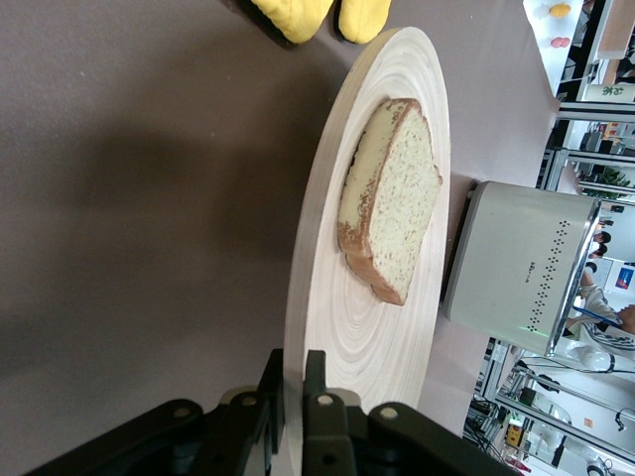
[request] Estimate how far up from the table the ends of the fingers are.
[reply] The tips are 9 cm up.
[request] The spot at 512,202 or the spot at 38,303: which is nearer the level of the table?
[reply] The spot at 38,303 is lower.
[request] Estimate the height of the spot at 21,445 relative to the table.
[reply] It's 0 cm up.
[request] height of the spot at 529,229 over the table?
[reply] It's 10 cm up.
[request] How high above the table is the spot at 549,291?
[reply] It's 15 cm up.
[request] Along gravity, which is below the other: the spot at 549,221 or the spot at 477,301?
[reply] The spot at 477,301 is lower.
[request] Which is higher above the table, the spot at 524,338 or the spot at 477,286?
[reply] It's the spot at 524,338.
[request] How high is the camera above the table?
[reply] The camera is at 18 cm.
